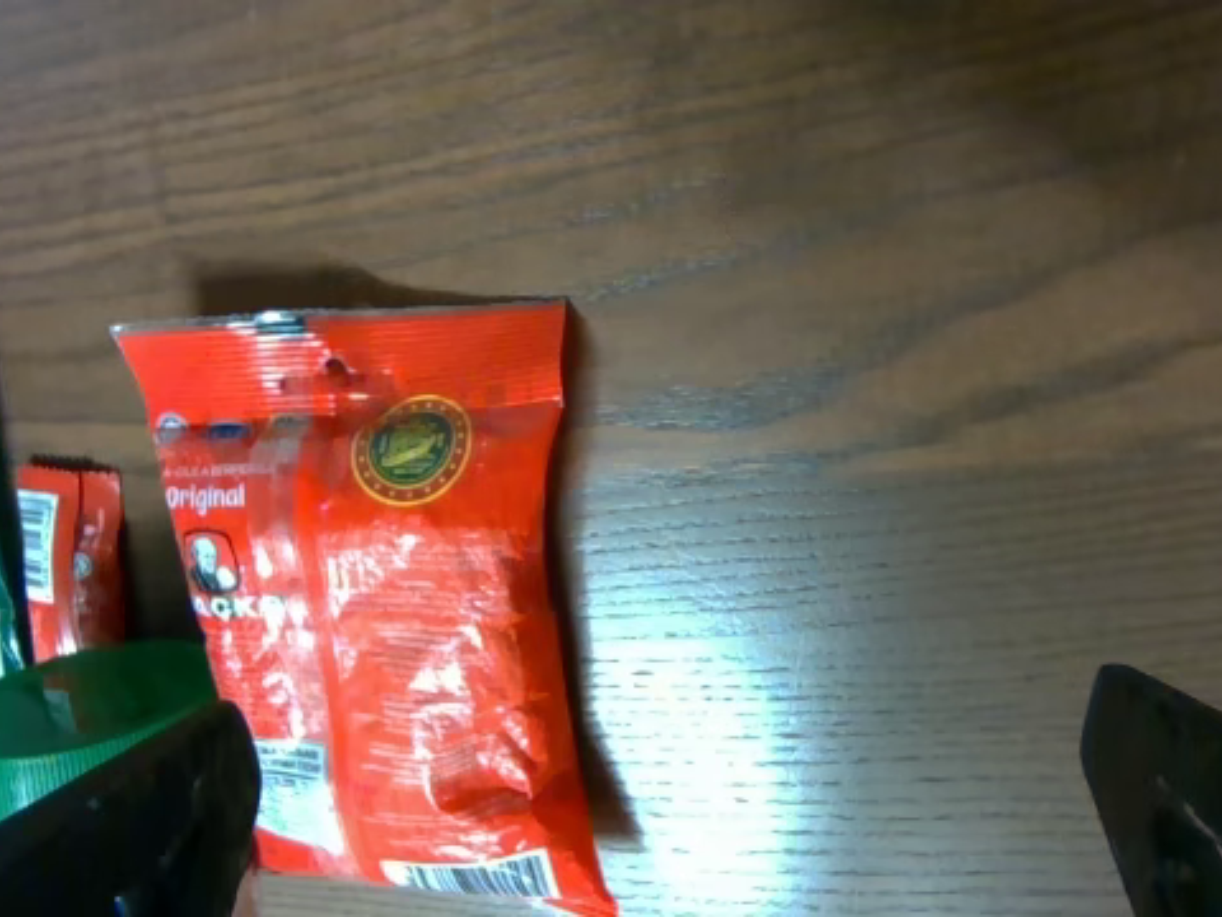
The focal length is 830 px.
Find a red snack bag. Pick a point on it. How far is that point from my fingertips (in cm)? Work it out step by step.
Where the fingertips would meet: pixel (645, 759), depth ≈ 9.5 cm
Red snack bag: pixel (70, 495), depth ≈ 24.1 cm
Forward = object depth - fingertip depth = 24.1 - 9.5 = 14.6 cm
Right of the fingertips ≈ -16.9 cm
Down from the fingertips ≈ -2.3 cm
Total distance = sqrt(forward^2 + right^2 + down^2) = sqrt(14.6^2 + (-16.9)^2 + (-2.3)^2) = 22.5 cm
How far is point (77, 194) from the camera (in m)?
0.23
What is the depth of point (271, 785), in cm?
21.2
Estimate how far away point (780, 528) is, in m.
0.20
